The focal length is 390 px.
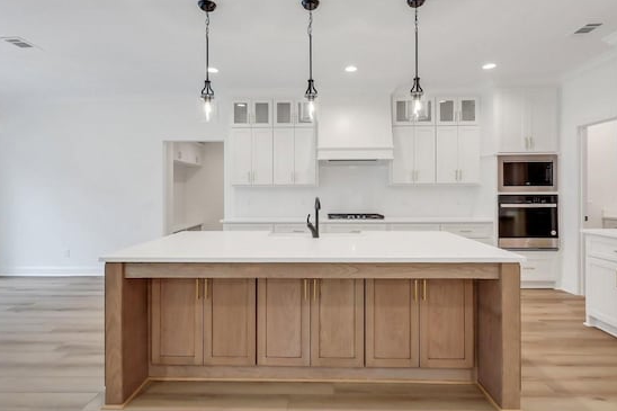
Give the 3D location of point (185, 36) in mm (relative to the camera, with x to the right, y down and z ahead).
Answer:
(-1096, -1504, 3446)

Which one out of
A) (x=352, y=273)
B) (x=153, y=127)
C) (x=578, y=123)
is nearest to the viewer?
(x=352, y=273)

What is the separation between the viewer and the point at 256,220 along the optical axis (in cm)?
527

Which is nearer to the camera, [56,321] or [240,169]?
[56,321]

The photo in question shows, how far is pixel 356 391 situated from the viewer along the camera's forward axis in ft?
8.03

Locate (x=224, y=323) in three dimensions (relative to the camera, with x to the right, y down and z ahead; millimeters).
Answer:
(-538, 756, 2547)

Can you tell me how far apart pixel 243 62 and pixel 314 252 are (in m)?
2.70

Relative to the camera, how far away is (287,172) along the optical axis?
5.32 metres

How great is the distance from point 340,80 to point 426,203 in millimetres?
2142

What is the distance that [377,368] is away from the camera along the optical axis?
2552 millimetres

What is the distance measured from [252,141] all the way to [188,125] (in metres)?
1.05

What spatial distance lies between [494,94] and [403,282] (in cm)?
362

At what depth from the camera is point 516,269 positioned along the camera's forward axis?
2.16m

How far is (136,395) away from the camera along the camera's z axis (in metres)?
2.42

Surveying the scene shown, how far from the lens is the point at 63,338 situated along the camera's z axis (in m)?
3.35

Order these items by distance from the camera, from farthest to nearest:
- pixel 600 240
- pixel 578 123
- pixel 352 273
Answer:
pixel 578 123, pixel 600 240, pixel 352 273

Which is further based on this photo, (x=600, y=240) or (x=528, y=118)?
(x=528, y=118)

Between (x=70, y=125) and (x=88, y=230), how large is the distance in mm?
1550

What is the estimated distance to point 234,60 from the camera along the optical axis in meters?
4.09

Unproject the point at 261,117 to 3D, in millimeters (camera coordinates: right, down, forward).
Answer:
(-638, -1205, 5325)

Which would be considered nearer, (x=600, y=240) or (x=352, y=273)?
(x=352, y=273)

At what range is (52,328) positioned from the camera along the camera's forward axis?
11.8 ft

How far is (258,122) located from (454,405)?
410cm
